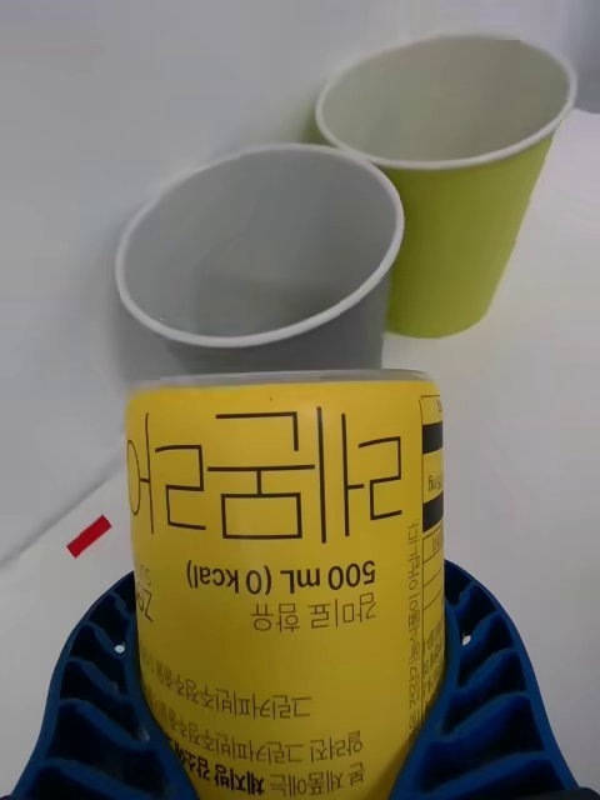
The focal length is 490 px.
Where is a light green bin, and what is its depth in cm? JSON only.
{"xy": [461, 261], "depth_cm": 43.9}
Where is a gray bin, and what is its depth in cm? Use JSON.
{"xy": [268, 308], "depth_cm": 52.9}
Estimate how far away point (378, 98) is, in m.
0.477
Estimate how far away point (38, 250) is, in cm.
34.6
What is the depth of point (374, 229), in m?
0.399
